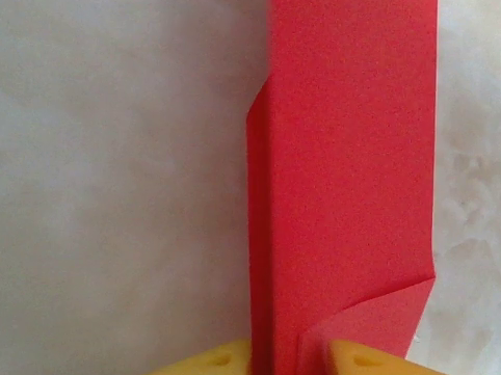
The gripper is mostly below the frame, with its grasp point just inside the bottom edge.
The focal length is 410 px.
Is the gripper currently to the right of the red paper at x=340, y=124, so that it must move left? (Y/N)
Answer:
N
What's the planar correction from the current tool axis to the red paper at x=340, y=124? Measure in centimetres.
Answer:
Right 1.4 cm; up 4.2 cm.
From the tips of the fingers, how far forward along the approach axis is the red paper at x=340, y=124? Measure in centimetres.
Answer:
4.7 cm.
